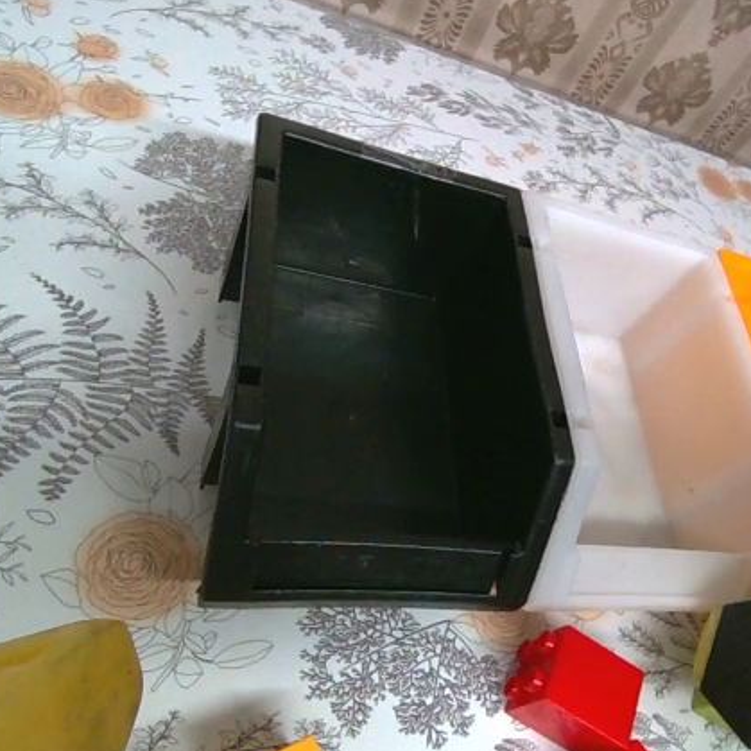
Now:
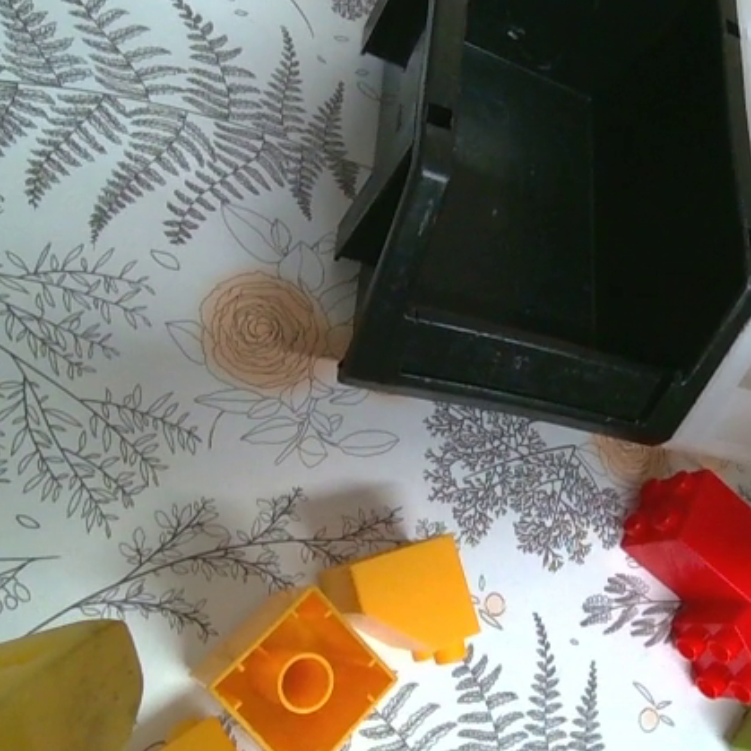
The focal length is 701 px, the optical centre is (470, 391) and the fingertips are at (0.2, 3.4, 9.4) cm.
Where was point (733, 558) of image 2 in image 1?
[603, 707]
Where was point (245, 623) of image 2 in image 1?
out of view
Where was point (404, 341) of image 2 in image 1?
[250, 561]
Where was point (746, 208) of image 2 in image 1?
[548, 394]
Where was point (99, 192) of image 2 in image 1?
out of view
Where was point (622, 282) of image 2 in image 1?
[473, 461]
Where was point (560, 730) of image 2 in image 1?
out of view
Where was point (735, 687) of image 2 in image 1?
out of view
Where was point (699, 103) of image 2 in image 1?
[506, 305]
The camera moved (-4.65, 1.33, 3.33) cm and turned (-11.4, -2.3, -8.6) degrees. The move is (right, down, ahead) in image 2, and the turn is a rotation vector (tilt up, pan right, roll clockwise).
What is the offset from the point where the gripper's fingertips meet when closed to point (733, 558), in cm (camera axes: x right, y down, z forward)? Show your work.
Match in image 1: (603, 707)
Lens distortion: small
Corrected for the turn = (603, 707) rotated by (11.4, 2.3, 8.6) degrees = (586, 570)
Parallax in x = 586 - 733 = -147 px
Pixels from centre = 586 - 470 = 116 px
Depth = (focal length × move right - pixels from centre × move ahead) / parallax = (701 × (-4.65) - 116 × 3.33) / (-147) = (-3259.65 - 386.28) / (-147) = -3645.93 / (-147) = 24.8 cm
Right of the camera = (x - centre x) × depth / focal length = (733 - 470) × 24.8 / 701 = 9.3 cm
Down from the camera = (y - centre y) × depth / focal length = (558 - 391) × 24.8 / 701 = 5.9 cm
From the fingertips = (right, down, depth) - fingertips = (9.3, 5.9, 24.8) - (0.2, 3.4, 9.4) = (9.1, 2.5, 15.4) cm
If I closed now, would that point be between the fingertips? no
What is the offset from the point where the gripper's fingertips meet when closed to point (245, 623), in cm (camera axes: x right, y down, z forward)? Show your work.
Match in image 1: out of view, so can't triangulate
Depth by eye ≈ 18.8 cm
Right of the camera = (x - centre x) × depth / focal length = (245 - 470) × 18.8 / 701 = -6.0 cm
Down from the camera = (y - centre y) × depth / focal length = (623 - 391) × 18.8 / 701 = 6.2 cm
From the fingertips = (right, down, depth) - fingertips = (-6.0, 6.2, 18.8) - (0.2, 3.4, 9.4) = (-6.2, 2.8, 9.4) cm
If I closed now, would that point be between the fingertips? no
